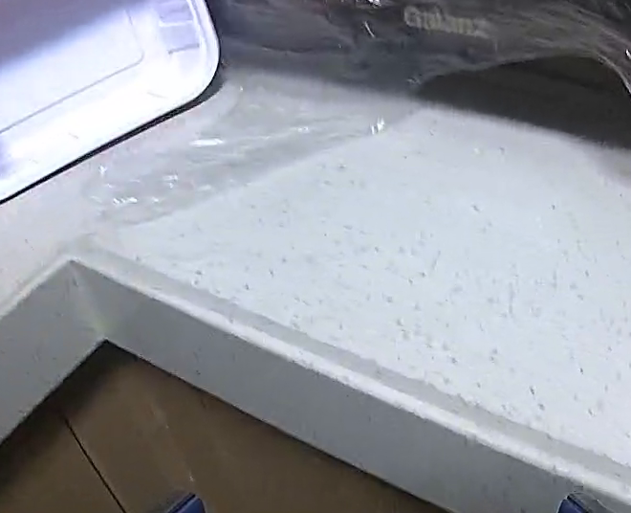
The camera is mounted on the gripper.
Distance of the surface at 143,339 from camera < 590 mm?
yep

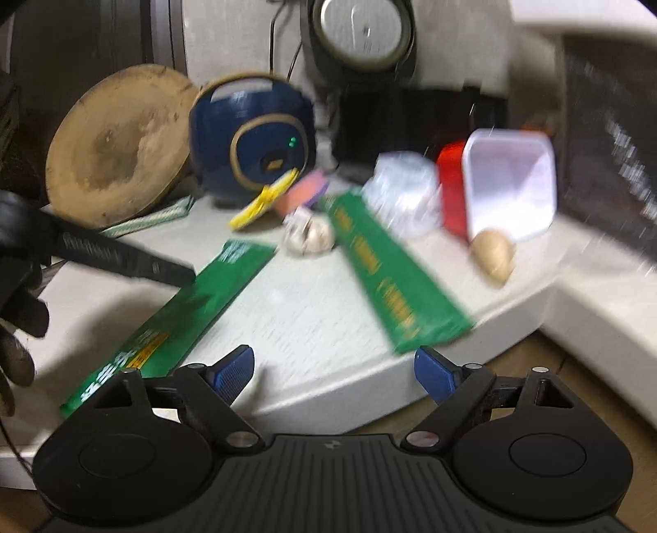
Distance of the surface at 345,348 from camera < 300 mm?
yep

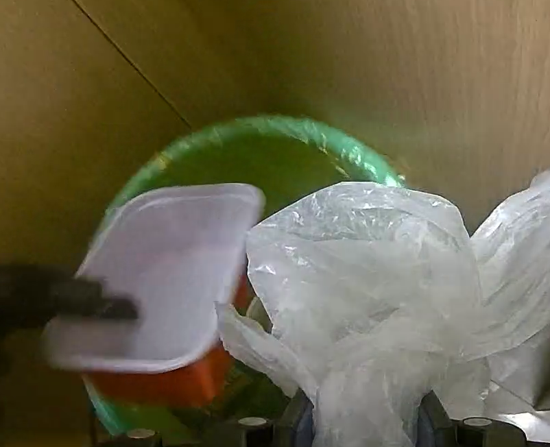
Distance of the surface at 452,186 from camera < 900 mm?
yep

